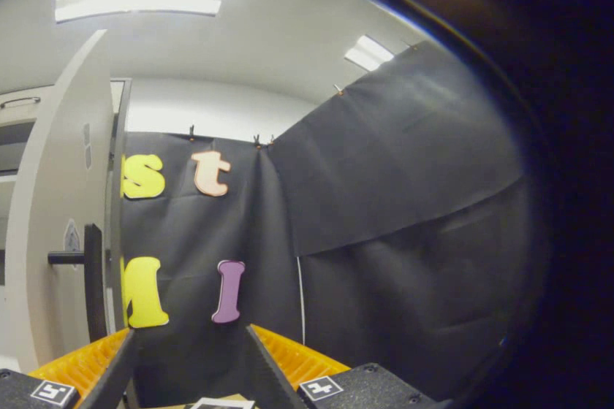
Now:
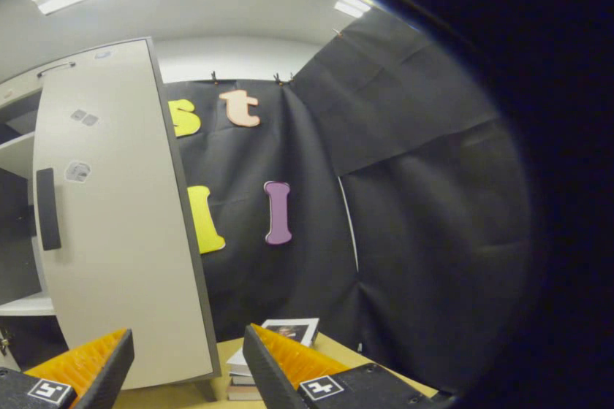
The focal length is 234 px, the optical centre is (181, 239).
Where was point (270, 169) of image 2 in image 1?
[227, 245]
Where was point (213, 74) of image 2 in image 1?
[192, 129]
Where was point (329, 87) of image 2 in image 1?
[310, 155]
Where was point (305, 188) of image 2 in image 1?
[261, 268]
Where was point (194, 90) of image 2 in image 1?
[167, 144]
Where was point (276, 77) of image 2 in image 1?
[256, 139]
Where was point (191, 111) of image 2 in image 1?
[158, 170]
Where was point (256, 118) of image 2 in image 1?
[224, 187]
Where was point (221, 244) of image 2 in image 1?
[164, 320]
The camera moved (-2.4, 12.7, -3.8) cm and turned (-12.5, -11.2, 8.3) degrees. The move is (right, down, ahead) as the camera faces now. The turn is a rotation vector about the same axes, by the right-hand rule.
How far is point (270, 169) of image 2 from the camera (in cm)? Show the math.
Match in image 1: (227, 245)
Lens distortion: too large to triangulate
Depth ≈ 91.7 cm
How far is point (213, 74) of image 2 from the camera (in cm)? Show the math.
Match in image 1: (192, 129)
Lens distortion: too large to triangulate
Depth ≈ 101.5 cm
